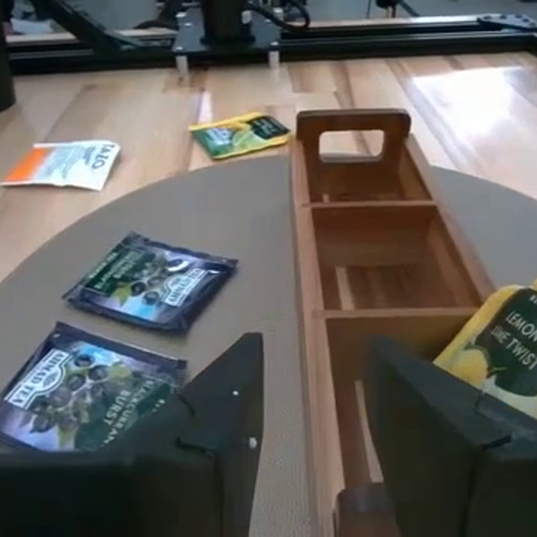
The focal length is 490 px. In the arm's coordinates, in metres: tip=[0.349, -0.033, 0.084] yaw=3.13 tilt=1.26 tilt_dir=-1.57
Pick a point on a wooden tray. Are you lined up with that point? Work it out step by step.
Wooden tray: pixel (393, 281)
Going straight down, the gripper lands at: (314, 464)
Gap right in the image ≈ 0.051 m
Gap up in the image ≈ 0.127 m
Image right, in the arm's axes = (cos(yaw), sin(yaw)) = (cos(3.13), sin(3.13)) = (-1.000, 0.012)
Image up, in the arm's axes = (-sin(yaw), cos(yaw)) = (-0.012, -1.000)
Move = gap right × image right + gap up × image up = 0.051 × (-1.000, 0.012) + 0.127 × (-0.012, -1.000) = (-0.053, -0.126) m
Goal = tip + move = (0.349, -0.033) + (-0.053, -0.126) = (0.296, -0.159) m
Distance to move = √((-0.053)² + (-0.126)²) = 0.137 m
Lined up (within 0.02 m)? 0.137 ≥ 0.02, so no
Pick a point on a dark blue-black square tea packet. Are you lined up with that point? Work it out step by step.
Dark blue-black square tea packet: pixel (151, 285)
Going straight down, the gripper lands at: (314, 464)
Gap right in the image ≈ -0.081 m
Gap up in the image ≈ 0.129 m
Image right, in the arm's axes = (cos(yaw), sin(yaw)) = (cos(3.13), sin(3.13)) = (-1.000, 0.012)
Image up, in the arm's axes = (-sin(yaw), cos(yaw)) = (-0.012, -1.000)
Move = gap right × image right + gap up × image up = -0.081 × (-1.000, 0.012) + 0.129 × (-0.012, -1.000) = (0.079, -0.130) m
Goal = tip + move = (0.349, -0.033) + (0.079, -0.130) = (0.428, -0.163) m
Distance to move = √(0.079² + (-0.130)²) = 0.152 m
Lined up (within 0.02 m)? 0.152 ≥ 0.02, so no
